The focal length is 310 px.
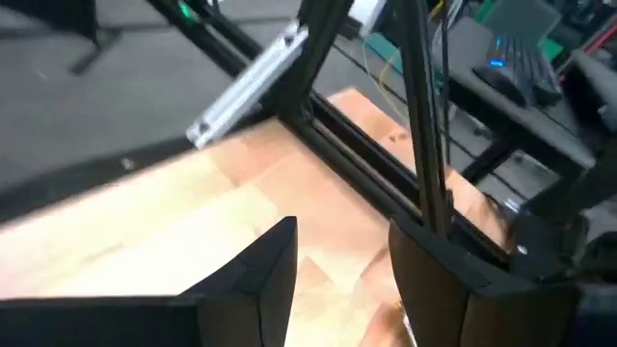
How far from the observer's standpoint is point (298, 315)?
229 mm

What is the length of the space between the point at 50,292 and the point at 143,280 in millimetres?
48

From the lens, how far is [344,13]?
295mm

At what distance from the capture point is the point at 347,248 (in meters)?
0.289

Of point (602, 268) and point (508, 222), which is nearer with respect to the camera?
point (602, 268)

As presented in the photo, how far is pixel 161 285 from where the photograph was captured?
20.6 cm

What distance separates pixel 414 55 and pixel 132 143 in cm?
25.3

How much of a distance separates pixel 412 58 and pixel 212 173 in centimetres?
20.1

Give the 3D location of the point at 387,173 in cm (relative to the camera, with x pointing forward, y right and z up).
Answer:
(36.6, 8.6, 0.2)

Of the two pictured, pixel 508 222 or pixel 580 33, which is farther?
pixel 580 33

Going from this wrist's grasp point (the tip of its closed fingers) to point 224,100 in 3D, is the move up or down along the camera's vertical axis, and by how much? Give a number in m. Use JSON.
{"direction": "up", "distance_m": 0.092}

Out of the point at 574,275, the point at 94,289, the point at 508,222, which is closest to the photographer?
the point at 94,289

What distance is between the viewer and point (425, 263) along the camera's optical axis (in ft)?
0.247

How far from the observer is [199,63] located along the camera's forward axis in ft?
1.303

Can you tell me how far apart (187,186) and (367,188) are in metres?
0.185

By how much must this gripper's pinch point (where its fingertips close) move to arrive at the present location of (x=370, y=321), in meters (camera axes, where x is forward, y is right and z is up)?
(0.139, 0.035, -0.099)

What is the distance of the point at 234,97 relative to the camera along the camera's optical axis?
1.010 ft

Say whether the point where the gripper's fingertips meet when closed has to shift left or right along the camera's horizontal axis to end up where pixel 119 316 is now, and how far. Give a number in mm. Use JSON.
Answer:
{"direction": "left", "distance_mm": 32}

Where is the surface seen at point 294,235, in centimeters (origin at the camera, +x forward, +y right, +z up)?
(9.0, -0.6, -1.8)

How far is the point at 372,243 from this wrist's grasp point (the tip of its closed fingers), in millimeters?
207

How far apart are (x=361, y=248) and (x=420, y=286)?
0.728ft

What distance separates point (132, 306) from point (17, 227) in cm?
23.6

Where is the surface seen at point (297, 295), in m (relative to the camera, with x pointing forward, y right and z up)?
(0.239, -0.013, -0.093)

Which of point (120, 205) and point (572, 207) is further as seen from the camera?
point (572, 207)

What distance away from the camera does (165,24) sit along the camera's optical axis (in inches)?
17.03

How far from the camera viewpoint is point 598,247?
0.254 metres

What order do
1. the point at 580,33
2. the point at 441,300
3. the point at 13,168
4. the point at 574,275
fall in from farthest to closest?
the point at 580,33
the point at 574,275
the point at 13,168
the point at 441,300
